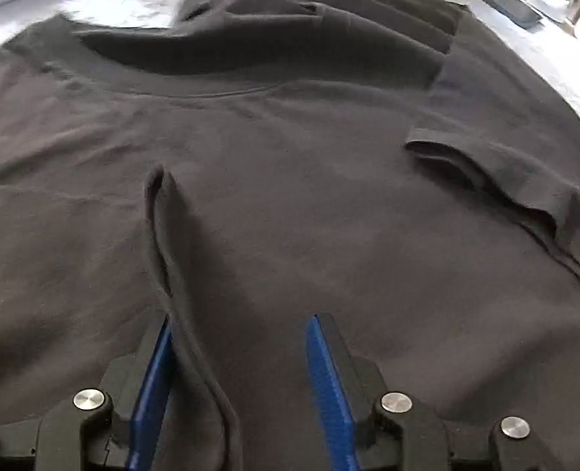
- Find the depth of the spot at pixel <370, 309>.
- roughly 14.2 cm
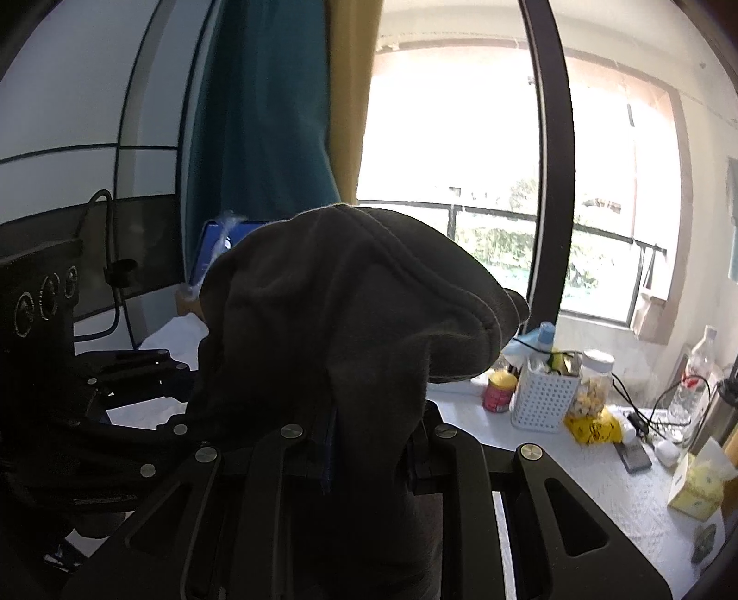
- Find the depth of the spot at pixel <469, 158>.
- roughly 167.2 cm
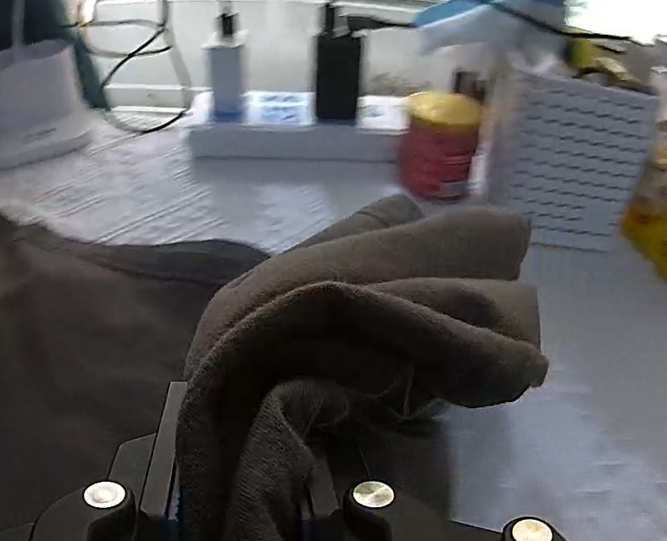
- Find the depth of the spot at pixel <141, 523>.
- roughly 7.1 cm
